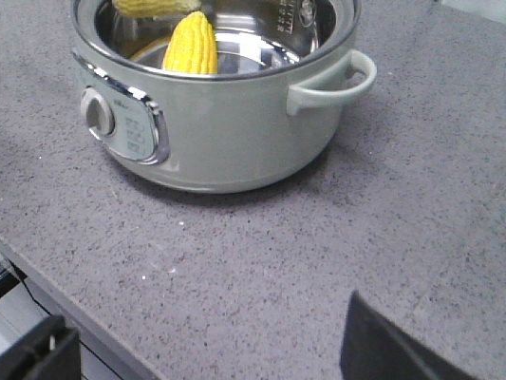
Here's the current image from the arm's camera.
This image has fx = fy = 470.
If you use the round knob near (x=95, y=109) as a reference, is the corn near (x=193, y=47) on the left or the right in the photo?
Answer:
Right
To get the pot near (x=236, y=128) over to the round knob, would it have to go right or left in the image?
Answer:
Left
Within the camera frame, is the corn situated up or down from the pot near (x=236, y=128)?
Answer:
Up
